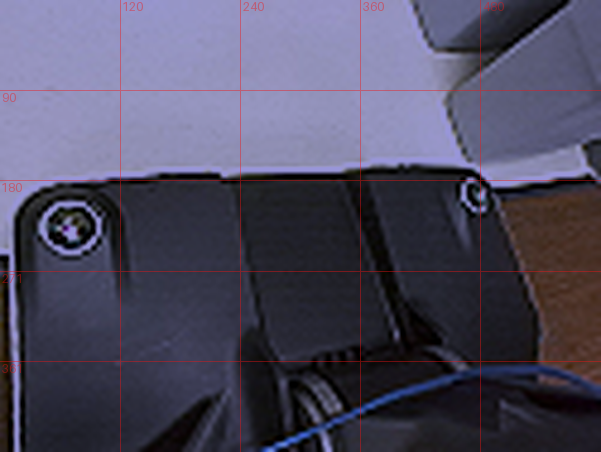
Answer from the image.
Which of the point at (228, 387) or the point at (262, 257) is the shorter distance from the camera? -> the point at (228, 387)
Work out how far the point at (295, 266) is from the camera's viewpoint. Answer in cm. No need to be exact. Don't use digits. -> fifty-four centimetres
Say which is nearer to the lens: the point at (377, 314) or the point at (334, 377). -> the point at (334, 377)
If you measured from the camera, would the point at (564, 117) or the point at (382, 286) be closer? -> the point at (382, 286)
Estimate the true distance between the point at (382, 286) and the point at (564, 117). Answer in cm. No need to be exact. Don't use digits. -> fifty-five centimetres
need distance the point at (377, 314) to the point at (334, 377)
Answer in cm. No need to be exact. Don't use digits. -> sixteen centimetres
